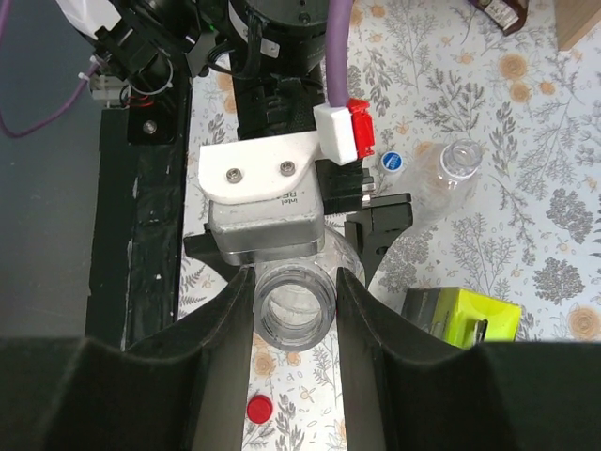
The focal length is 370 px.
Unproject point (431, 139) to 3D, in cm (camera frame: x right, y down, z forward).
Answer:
(18.0, -12.4, 50.8)

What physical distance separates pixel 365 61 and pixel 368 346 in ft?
1.75

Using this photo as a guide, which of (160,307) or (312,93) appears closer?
(312,93)

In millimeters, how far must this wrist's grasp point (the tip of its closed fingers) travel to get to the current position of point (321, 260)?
12

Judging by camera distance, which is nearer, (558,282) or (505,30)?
(558,282)

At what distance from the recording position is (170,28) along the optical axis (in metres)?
0.21

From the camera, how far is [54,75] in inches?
21.64

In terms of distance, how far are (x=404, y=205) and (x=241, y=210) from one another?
0.277 ft

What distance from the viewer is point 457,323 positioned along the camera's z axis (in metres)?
0.29

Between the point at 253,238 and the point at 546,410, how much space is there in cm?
10.9

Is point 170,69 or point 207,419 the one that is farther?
point 170,69

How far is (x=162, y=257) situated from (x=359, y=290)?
0.44m

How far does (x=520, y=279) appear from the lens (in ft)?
1.55

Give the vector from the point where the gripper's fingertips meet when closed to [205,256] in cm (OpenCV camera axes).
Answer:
(-5.1, -0.4, 5.1)

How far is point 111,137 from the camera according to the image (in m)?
0.53

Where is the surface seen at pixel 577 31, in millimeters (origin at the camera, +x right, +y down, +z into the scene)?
(368, -263, 485)

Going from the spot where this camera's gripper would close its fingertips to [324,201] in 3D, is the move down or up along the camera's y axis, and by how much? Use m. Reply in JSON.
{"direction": "up", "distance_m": 0.029}

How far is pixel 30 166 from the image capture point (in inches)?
20.82

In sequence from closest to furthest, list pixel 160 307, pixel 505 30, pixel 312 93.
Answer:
pixel 312 93
pixel 160 307
pixel 505 30

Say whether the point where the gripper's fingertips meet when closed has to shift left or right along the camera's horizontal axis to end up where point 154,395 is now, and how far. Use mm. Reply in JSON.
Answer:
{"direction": "left", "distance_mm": 19}

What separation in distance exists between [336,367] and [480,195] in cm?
29.6

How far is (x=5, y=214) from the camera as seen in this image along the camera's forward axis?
51.9cm

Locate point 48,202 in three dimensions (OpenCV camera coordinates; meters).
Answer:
(-0.359, -0.038, 0.519)

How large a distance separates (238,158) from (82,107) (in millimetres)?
523

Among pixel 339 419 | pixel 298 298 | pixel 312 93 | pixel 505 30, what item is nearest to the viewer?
pixel 298 298

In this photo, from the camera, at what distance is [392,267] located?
0.48 m

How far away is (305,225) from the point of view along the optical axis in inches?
5.12
